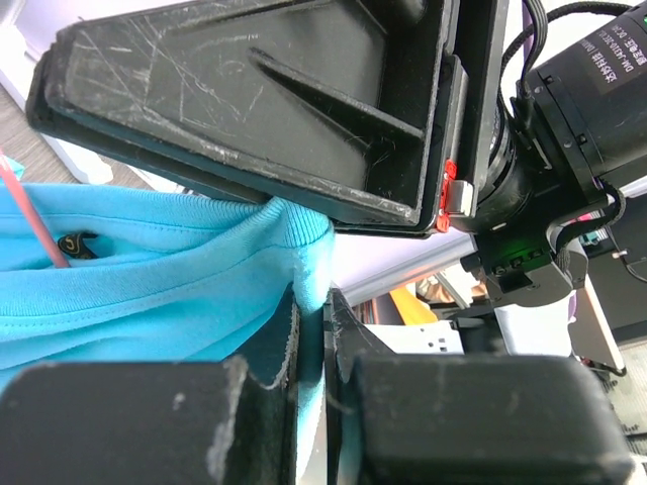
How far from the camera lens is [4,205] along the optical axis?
0.164 meters

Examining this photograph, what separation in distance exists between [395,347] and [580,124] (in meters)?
0.306

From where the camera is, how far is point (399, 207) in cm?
9.1

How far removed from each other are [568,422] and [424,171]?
0.073 meters

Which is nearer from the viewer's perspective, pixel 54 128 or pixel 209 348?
pixel 54 128

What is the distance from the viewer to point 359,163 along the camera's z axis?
0.098m

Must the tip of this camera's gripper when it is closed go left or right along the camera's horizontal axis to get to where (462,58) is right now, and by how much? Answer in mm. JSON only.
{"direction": "right", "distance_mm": 44}

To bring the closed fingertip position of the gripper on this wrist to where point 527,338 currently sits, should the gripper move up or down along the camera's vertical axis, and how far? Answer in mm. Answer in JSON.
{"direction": "down", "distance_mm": 65}

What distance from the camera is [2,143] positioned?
407 millimetres

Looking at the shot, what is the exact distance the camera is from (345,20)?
0.091 metres

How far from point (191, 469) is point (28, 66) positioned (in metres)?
0.573

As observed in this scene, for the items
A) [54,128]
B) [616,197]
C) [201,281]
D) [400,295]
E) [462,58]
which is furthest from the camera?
[400,295]

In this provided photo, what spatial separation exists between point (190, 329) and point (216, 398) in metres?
0.122

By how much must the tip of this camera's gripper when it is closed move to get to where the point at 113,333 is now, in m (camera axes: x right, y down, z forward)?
(-0.077, 0.016, 0.001)

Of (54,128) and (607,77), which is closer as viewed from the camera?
(54,128)

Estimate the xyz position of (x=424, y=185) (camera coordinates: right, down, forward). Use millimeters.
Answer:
(25, -15, 99)

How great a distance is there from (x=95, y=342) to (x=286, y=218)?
104 mm

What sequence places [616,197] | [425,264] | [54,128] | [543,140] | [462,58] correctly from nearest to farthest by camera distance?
1. [54,128]
2. [462,58]
3. [543,140]
4. [616,197]
5. [425,264]

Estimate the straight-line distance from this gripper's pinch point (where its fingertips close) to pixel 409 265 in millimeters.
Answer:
594

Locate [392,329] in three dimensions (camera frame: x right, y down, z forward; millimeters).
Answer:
(75, 94, 438)

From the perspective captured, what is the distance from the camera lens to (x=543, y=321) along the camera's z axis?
0.323 meters

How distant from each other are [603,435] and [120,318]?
156 mm

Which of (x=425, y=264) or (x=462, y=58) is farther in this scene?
(x=425, y=264)

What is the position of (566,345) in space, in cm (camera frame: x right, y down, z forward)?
(22.0, 9.1, 35.6)

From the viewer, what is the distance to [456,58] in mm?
102

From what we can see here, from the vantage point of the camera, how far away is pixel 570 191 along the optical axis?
0.646 feet

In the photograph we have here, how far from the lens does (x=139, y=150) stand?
7.7 cm
